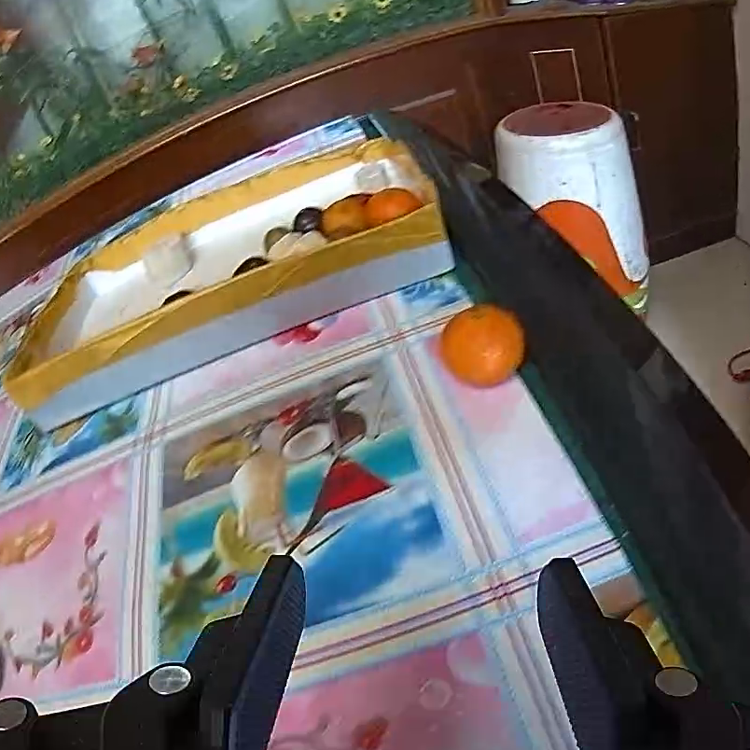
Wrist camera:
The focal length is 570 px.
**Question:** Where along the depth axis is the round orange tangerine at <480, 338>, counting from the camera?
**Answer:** 23.7 centimetres.

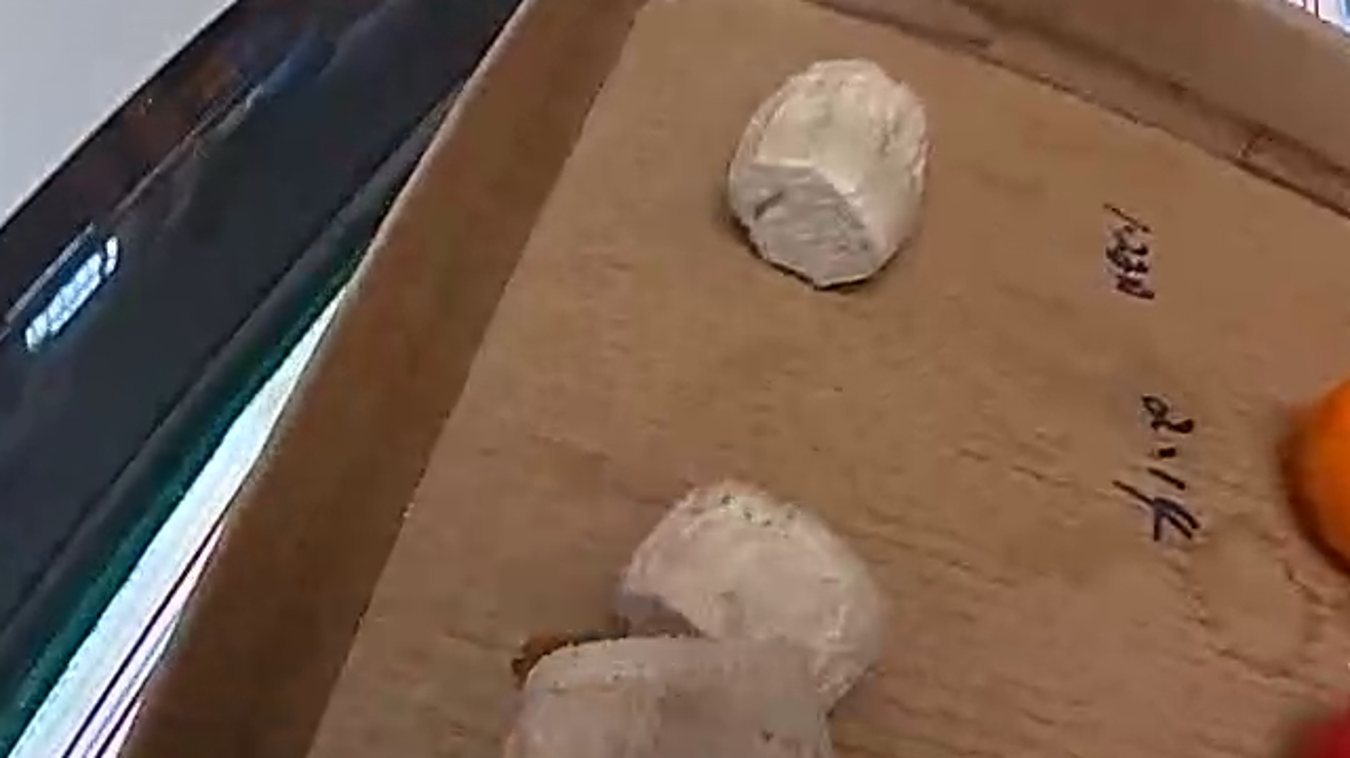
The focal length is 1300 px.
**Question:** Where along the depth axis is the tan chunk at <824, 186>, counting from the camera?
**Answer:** 18.2 centimetres.

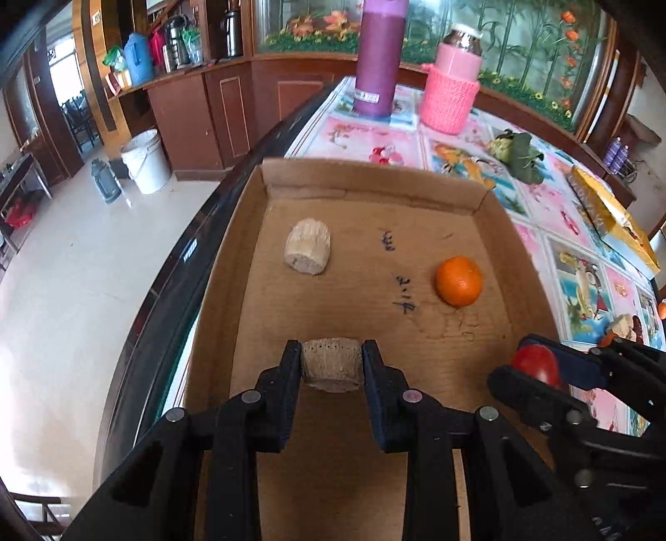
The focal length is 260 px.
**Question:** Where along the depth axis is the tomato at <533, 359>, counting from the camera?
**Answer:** 8.7 centimetres.

